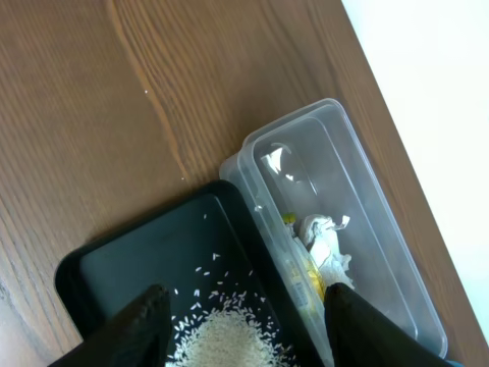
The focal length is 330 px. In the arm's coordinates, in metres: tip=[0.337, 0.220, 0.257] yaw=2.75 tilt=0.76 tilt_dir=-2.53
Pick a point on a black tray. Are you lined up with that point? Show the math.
Black tray: pixel (153, 254)
Where the gripper would land if it went straight down: (122, 255)
Gap right in the picture: about 0.031 m
Gap up in the picture: about 0.002 m
Picture right, in the arm's axes = (cos(yaw), sin(yaw)) = (cos(2.75), sin(2.75)) = (-0.924, 0.382)
Picture up, in the arm's axes = (-sin(yaw), cos(yaw)) = (-0.382, -0.924)
Move = gap right * picture right + gap up * picture up = 0.031 * (-0.924, 0.382) + 0.002 * (-0.382, -0.924) = (-0.029, 0.010) m
New position = tip + move = (0.337, 0.220) + (-0.029, 0.010) = (0.308, 0.230) m
Distance to move = sqrt((-0.029)^2 + 0.010^2) = 0.031 m
Lined up (within 0.02 m)? 0.031 >= 0.02, so no
